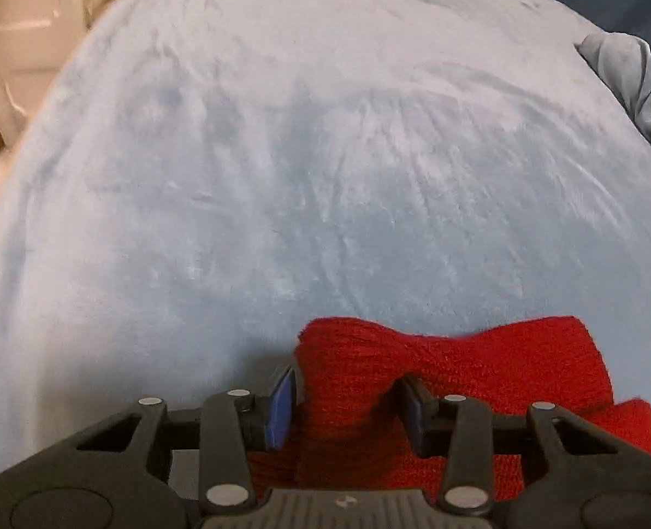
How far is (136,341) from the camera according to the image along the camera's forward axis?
0.664 ft

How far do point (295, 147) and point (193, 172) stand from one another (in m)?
0.081

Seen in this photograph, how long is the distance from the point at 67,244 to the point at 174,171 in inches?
3.38

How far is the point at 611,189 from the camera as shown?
1.429 ft

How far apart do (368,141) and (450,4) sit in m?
0.434

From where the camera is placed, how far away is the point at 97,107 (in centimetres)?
26.4

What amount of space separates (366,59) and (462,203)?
19.1 centimetres

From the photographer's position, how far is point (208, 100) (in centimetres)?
29.7

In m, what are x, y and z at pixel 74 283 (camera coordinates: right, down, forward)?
(-0.147, 0.009, 0.206)

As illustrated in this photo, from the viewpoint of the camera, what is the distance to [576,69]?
2.029 feet

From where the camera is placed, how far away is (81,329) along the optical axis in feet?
0.645

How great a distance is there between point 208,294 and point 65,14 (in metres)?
0.644

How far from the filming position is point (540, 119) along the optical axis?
0.450 meters

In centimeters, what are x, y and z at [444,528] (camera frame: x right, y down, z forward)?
(1.8, 4.0, 5.1)

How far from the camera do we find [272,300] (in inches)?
9.40

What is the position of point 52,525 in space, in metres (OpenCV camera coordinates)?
(-0.044, 0.040, 0.043)

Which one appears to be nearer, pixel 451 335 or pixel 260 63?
pixel 451 335

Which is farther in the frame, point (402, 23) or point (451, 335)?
point (402, 23)

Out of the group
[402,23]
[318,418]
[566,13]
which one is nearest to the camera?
[318,418]

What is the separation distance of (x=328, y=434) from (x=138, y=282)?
14.3 centimetres

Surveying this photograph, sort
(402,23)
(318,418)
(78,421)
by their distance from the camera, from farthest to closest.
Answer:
(402,23) > (78,421) > (318,418)

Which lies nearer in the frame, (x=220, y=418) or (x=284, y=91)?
(x=220, y=418)

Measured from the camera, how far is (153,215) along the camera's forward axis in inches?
9.40
